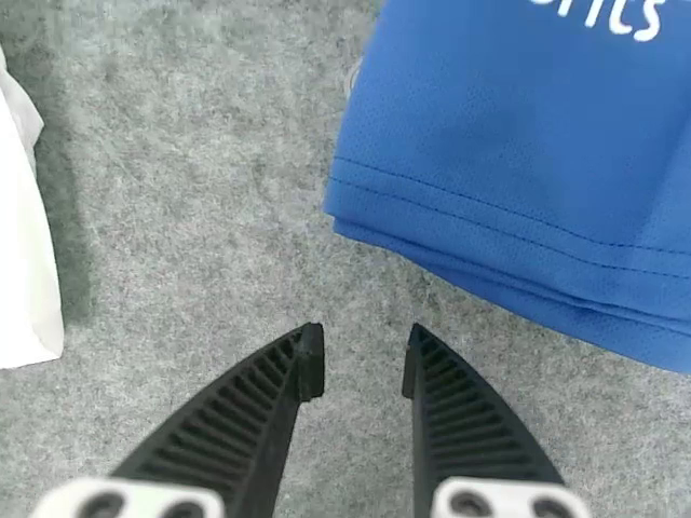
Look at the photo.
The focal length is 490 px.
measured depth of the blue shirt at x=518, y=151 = 0.14 m
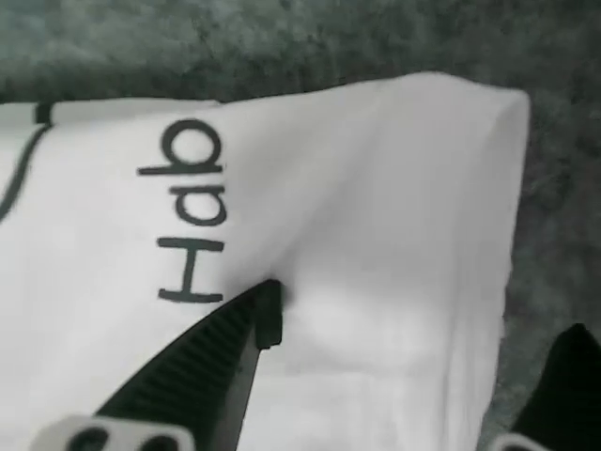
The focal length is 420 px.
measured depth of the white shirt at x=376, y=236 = 0.14 m
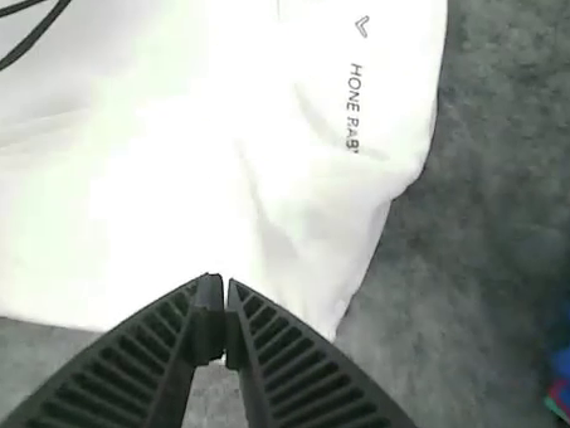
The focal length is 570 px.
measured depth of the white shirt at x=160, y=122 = 0.17 m
